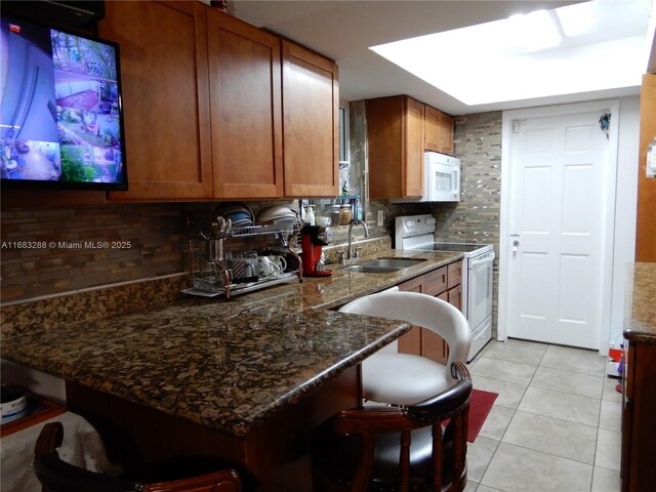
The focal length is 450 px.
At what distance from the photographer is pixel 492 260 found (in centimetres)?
416

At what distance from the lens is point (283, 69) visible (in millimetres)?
2135

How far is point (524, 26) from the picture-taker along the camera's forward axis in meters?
3.00

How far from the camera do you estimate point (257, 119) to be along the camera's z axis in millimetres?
1999

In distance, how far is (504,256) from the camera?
4.21 m

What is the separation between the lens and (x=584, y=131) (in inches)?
150

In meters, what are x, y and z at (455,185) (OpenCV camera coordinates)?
(1.18, -0.56, 4.17)

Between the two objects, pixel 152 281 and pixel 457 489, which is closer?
pixel 457 489

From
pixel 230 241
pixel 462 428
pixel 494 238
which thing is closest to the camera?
pixel 462 428

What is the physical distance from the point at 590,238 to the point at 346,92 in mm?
2431

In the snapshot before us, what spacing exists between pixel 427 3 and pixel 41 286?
1788 millimetres

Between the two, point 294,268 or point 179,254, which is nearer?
point 179,254

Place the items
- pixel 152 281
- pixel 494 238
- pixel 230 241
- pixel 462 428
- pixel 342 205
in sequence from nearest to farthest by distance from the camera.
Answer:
pixel 462 428, pixel 152 281, pixel 230 241, pixel 342 205, pixel 494 238

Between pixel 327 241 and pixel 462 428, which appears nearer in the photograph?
pixel 462 428

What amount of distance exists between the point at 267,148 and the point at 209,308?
770 mm

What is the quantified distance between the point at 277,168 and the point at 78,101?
0.99m

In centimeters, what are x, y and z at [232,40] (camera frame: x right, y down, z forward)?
(-39, -84, 185)

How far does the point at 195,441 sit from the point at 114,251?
0.94 metres

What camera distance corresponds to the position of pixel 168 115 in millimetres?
1604

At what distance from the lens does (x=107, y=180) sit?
4.36ft

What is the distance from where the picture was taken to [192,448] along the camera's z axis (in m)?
1.11

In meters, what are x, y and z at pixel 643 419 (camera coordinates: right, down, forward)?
(1.04, 0.57, 1.49)

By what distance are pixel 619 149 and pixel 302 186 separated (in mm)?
2853
